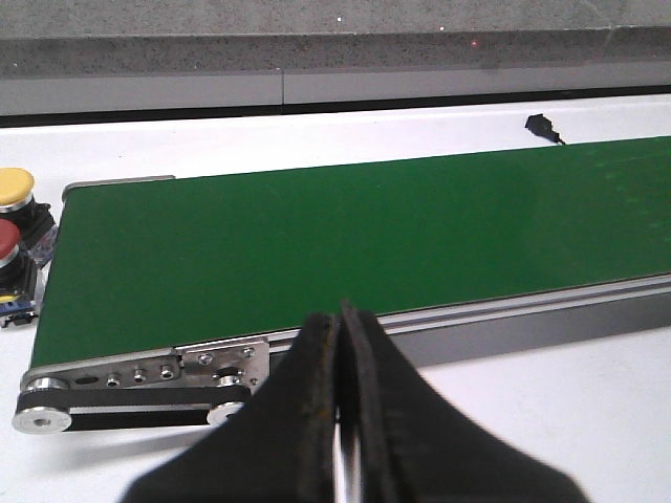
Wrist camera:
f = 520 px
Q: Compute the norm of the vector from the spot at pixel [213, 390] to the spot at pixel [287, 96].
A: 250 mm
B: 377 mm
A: B: 377 mm
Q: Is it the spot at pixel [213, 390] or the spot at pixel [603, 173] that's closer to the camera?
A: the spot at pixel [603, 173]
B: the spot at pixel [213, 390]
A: B: the spot at pixel [213, 390]
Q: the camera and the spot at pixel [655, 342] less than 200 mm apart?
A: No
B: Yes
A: A: No
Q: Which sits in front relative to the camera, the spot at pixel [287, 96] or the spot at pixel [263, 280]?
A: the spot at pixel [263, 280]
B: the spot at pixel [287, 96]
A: A: the spot at pixel [263, 280]
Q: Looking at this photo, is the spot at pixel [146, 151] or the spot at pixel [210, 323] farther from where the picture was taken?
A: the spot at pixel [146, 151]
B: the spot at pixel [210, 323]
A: A: the spot at pixel [146, 151]
